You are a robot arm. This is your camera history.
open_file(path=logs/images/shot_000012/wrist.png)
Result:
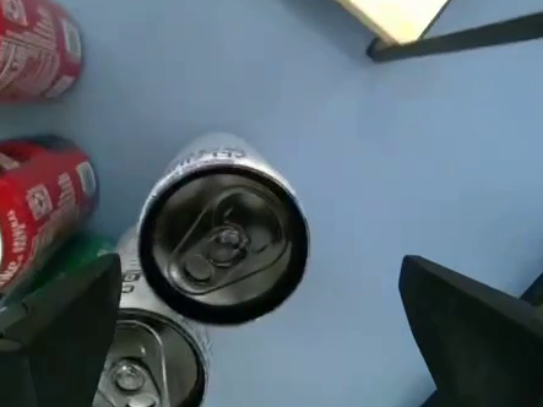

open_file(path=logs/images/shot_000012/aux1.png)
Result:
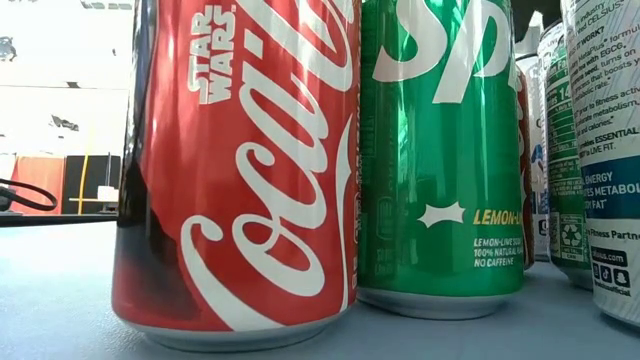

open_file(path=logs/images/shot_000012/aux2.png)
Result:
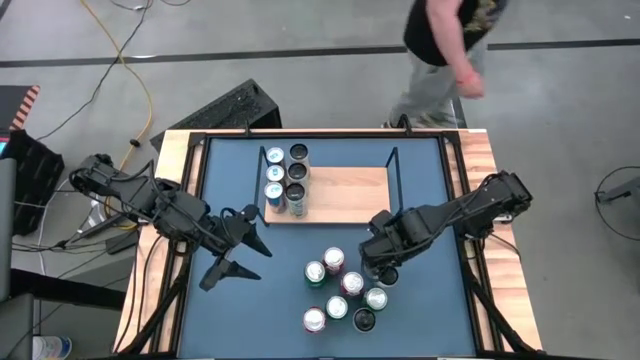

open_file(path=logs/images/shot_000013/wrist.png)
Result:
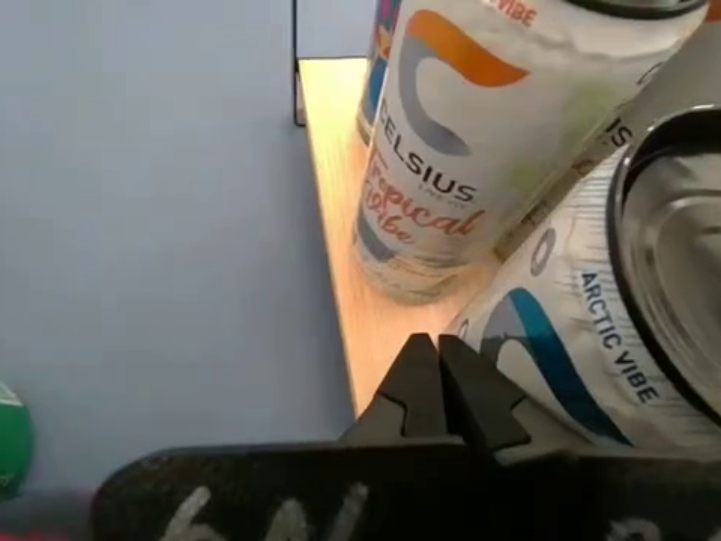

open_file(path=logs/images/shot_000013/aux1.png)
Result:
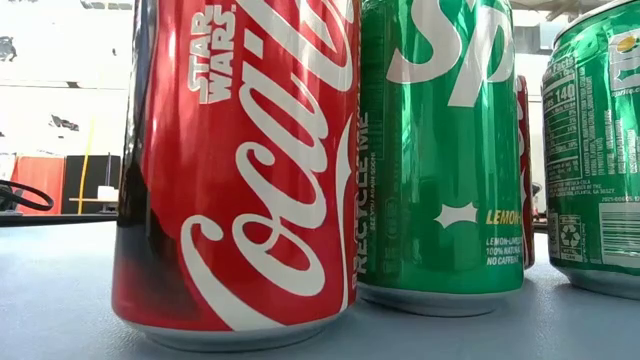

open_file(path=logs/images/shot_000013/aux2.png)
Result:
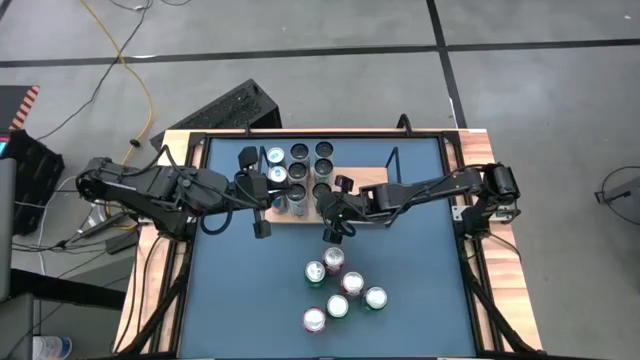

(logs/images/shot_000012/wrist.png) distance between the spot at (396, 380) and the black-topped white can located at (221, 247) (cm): 27
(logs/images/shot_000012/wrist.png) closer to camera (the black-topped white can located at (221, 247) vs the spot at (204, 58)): black-topped white can located at (221, 247)
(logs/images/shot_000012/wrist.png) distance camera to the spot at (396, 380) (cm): 34
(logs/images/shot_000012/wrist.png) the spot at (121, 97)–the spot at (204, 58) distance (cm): 6
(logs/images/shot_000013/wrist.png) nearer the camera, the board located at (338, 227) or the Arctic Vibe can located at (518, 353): Arctic Vibe can
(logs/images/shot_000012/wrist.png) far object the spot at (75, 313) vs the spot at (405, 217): spot at (405, 217)
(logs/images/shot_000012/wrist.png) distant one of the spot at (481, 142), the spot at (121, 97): spot at (481, 142)
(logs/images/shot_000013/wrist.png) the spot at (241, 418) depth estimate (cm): 23
